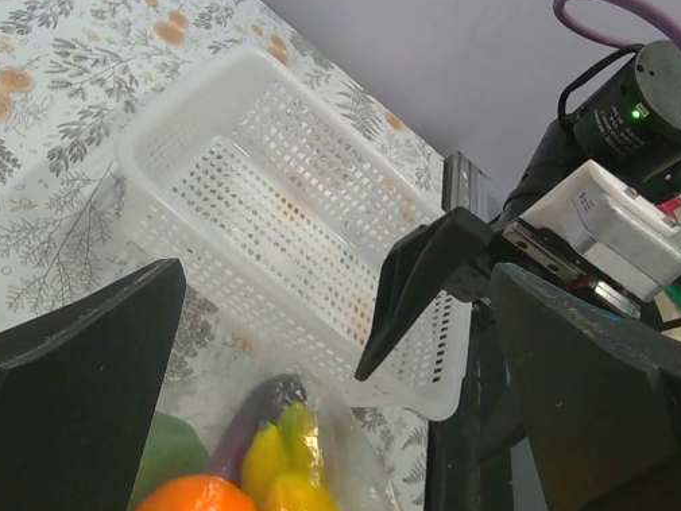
side shift to align with the food at <193, 499>	left: 7.3 centimetres
